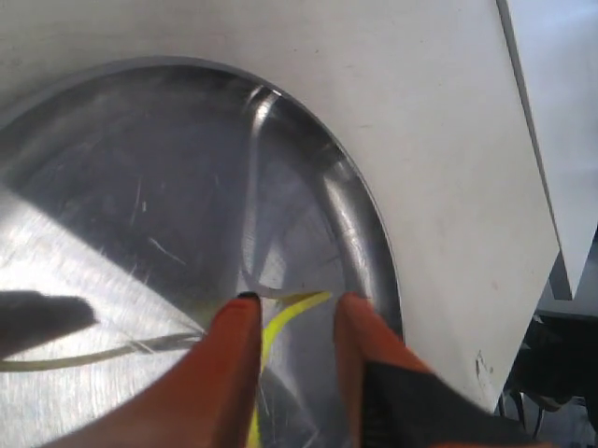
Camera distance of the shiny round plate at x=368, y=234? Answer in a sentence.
The shiny round plate at x=368, y=234 is at a depth of 28.6 cm.
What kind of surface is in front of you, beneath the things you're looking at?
A pale, flat surface
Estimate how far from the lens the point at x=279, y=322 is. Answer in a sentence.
The camera is separated from the point at x=279, y=322 by 23.4 cm.
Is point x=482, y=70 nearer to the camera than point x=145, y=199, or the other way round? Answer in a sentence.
For point x=145, y=199 versus point x=482, y=70, closer to the camera is point x=145, y=199.
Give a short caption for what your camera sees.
Gripper over a round metal dish
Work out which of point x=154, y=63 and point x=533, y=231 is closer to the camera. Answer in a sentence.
Measured from the camera, the closer of point x=154, y=63 and point x=533, y=231 is point x=154, y=63.
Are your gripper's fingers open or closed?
They are open, with a gap between them.
